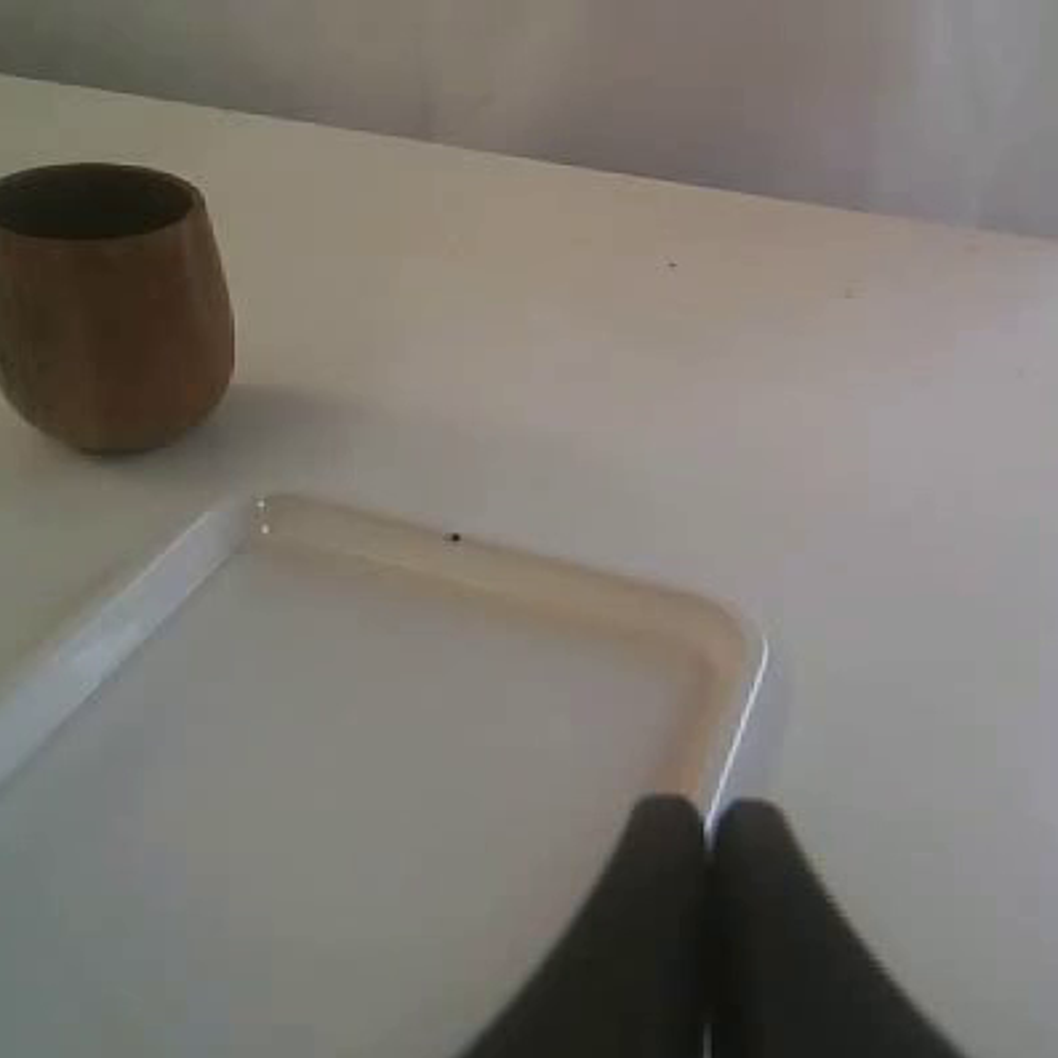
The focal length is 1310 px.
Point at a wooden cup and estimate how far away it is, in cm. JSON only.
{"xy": [102, 302], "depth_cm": 40.2}
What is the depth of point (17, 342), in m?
0.405
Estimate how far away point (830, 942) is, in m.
0.091
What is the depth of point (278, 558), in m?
0.408
